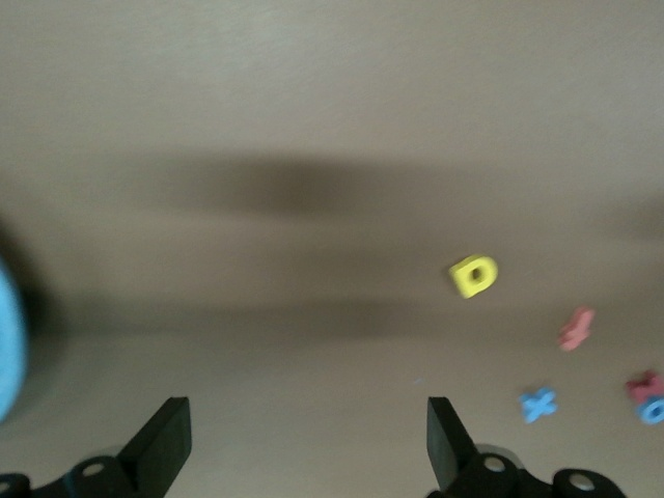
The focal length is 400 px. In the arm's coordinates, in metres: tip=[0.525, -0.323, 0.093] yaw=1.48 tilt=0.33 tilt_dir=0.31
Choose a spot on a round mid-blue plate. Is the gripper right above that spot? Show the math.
Round mid-blue plate: at (12, 322)
Spot straight below the gripper: (297, 293)
Offset right in the picture ≈ -0.149 m
Offset up in the picture ≈ 0.009 m (as if seen from straight overhead; perspective puts the point's pixel below the landing spot)
Picture right, in the arm's axes = (cos(yaw), sin(yaw)) = (cos(1.48), sin(1.48)) = (0.091, 0.996)
Picture up, in the arm's axes = (-sin(yaw), cos(yaw)) = (-0.996, 0.091)
Move = offset right × picture right + offset up × picture up = -0.149 × (0.091, 0.996) + 0.009 × (-0.996, 0.091) = (-0.023, -0.148) m
Goal = tip + move = (0.525, -0.323) + (-0.023, -0.148) = (0.502, -0.471) m
Distance to move = √((-0.023)² + (-0.148)²) = 0.150 m
Lined up (within 0.02 m)? 0.150 ≥ 0.02, so no
